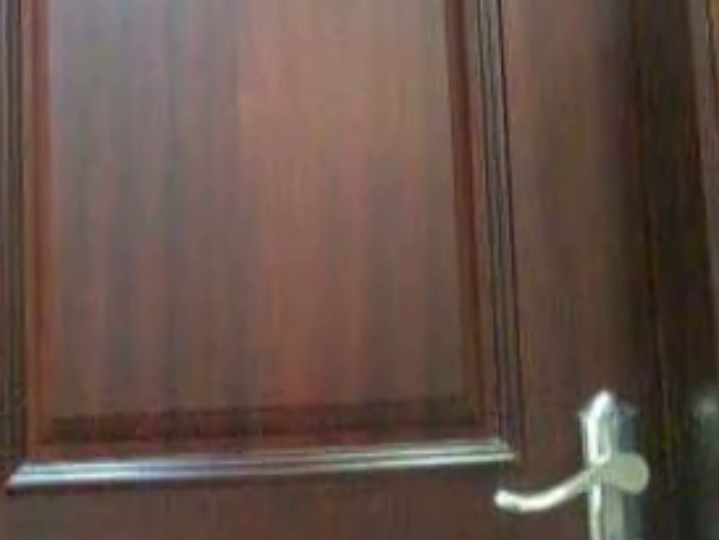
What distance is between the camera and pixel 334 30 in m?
0.749

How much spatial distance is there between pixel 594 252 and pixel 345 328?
0.208m

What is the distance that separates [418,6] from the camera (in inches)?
29.77

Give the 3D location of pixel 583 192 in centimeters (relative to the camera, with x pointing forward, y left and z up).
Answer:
(74.7, -18.1, 4.9)

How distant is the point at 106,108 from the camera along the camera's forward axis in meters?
0.726

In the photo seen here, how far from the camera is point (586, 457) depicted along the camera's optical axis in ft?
2.363

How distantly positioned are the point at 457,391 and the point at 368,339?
7.9 centimetres

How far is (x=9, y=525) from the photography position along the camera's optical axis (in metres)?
0.681

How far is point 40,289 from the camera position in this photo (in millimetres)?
704

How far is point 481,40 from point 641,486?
0.299m

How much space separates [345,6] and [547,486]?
345 mm

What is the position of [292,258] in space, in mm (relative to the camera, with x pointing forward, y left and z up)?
(727, 58, 9)

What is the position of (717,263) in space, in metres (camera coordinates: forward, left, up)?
(0.660, -0.251, 0.004)

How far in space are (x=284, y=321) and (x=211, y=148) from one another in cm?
12.9

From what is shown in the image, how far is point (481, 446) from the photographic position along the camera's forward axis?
2.368ft

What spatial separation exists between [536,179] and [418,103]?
0.108 meters

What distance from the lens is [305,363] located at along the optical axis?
719mm

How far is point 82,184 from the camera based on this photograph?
71.7 centimetres
